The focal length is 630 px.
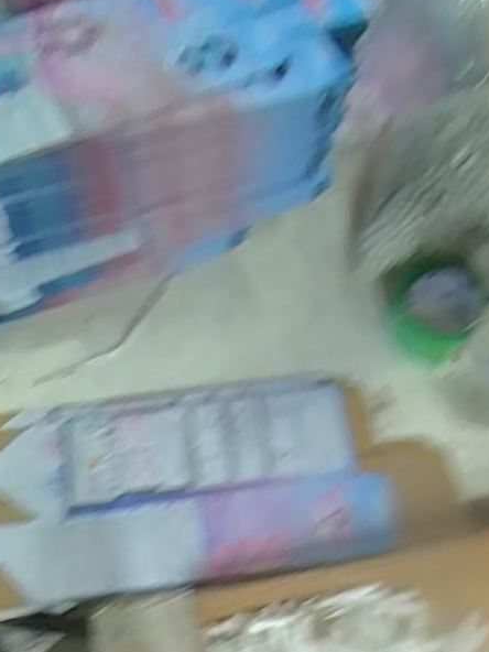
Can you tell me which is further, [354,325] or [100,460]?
[354,325]

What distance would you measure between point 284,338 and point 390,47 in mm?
501

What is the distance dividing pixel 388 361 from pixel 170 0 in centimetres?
45.3

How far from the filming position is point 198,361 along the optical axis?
74.0cm

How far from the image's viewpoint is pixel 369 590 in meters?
0.595

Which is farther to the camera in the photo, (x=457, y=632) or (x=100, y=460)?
(x=100, y=460)

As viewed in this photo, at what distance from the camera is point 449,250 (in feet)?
2.493

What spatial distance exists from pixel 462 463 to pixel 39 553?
17.77 inches

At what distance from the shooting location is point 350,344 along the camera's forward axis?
74.3 cm

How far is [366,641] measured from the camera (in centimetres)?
58.1

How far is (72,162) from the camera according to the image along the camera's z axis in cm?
56.7

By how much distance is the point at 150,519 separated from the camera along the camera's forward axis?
0.629 metres

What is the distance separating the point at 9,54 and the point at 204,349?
355mm

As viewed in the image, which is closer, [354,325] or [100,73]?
[100,73]

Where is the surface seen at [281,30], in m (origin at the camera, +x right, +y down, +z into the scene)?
(0.037, -0.292, 0.670)

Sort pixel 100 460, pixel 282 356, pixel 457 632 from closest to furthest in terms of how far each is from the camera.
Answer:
1. pixel 457 632
2. pixel 100 460
3. pixel 282 356

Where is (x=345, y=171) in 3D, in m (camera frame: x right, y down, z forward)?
(0.136, -0.206, 0.888)

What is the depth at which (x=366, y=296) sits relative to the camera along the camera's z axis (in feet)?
2.551

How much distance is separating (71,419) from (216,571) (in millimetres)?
232

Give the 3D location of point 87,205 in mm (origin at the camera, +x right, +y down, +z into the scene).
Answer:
(-149, -112, 617)

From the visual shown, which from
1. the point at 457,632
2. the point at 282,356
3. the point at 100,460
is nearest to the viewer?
the point at 457,632

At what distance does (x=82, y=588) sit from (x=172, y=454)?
0.161 metres

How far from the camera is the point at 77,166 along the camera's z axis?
57.4cm
